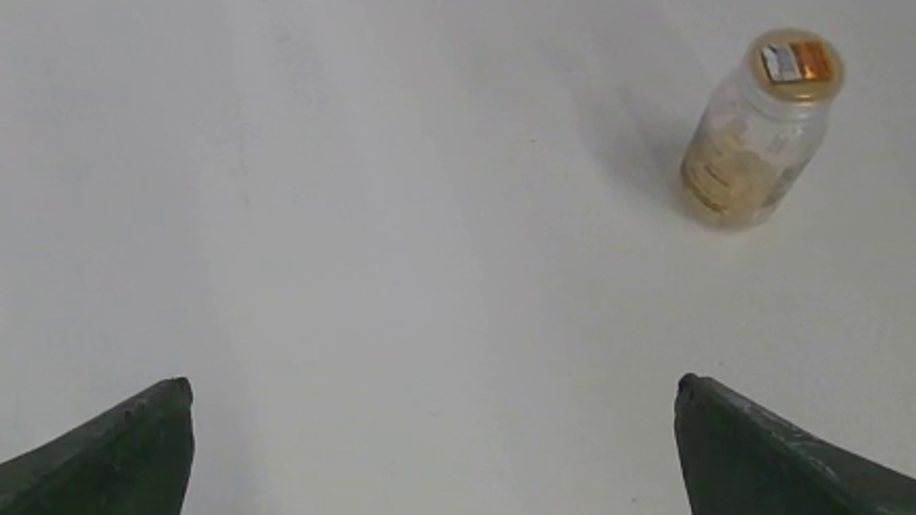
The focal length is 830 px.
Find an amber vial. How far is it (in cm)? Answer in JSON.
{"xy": [764, 123], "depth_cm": 33.1}
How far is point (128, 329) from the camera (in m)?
0.379
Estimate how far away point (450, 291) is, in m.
0.388
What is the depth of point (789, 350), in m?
0.375
